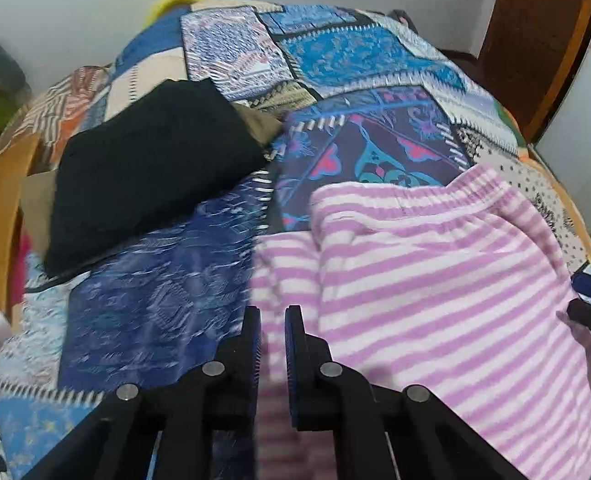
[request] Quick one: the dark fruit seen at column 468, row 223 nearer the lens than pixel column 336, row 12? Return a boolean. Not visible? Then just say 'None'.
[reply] None
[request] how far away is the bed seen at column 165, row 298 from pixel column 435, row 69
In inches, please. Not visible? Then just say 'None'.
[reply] 18.6
